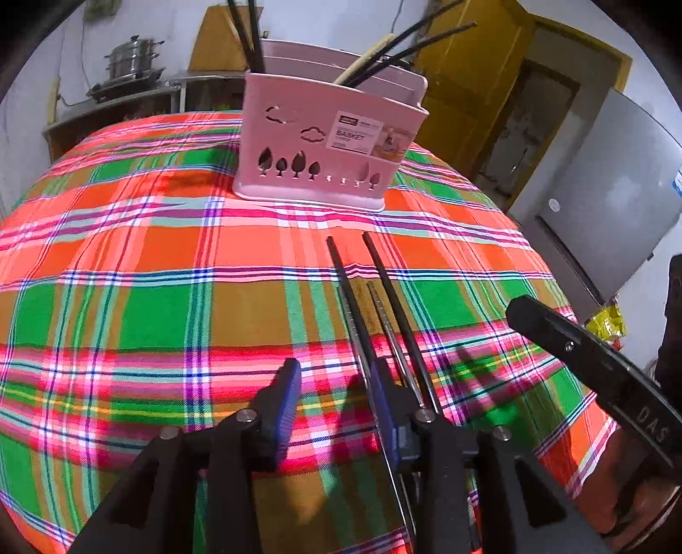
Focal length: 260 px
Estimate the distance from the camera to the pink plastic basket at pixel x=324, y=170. 8.0 inches.
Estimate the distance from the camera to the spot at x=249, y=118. 6.0 inches.
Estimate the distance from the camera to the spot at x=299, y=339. 5.4 inches.
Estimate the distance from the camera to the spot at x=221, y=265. 6.0 inches.
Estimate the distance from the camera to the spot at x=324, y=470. 3.9 inches.
